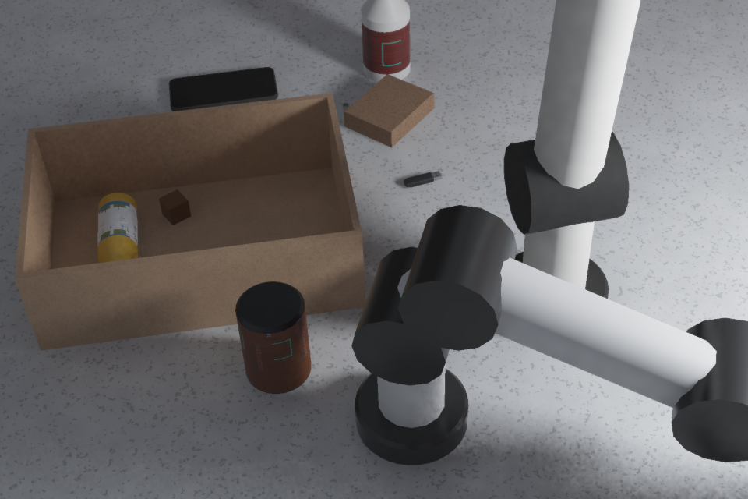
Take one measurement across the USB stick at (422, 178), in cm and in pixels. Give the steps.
True span ≈ 5.0 cm
Edge pixels: (405, 183), (441, 174)
Apparent span = sqrt((441 - 405)^2 + (183 - 174)^2) = 37 px
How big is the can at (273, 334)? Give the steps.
True span ≈ 12.4 cm
Edge pixels: (266, 282), (282, 392)
Apparent span = sqrt((282 - 266)^2 + (392 - 282)^2) = 111 px
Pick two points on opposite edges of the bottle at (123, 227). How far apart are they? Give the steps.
True span ≈ 4.7 cm
Edge pixels: (98, 227), (137, 227)
Apparent span = 137 - 98 = 39 px
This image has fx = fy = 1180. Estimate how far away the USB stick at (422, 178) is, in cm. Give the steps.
Distance from the camera = focal length * true span / apparent span = 1180 * 5.0 / 37 = 159.5 cm
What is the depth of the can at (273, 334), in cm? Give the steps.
Distance from the camera = focal length * true span / apparent span = 1180 * 12.4 / 111 = 131.8 cm
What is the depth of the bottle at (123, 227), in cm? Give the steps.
Distance from the camera = focal length * true span / apparent span = 1180 * 4.7 / 39 = 142.2 cm
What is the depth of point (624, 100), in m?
1.654
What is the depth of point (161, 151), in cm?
150.7
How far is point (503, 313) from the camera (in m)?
1.070
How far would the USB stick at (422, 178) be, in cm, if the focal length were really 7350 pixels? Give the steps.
Distance from the camera = focal length * true span / apparent span = 7350 * 5.0 / 37 = 993.2 cm
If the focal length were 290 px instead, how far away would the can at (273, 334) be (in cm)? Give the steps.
Distance from the camera = focal length * true span / apparent span = 290 * 12.4 / 111 = 32.4 cm
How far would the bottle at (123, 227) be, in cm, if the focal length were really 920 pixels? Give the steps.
Distance from the camera = focal length * true span / apparent span = 920 * 4.7 / 39 = 110.9 cm
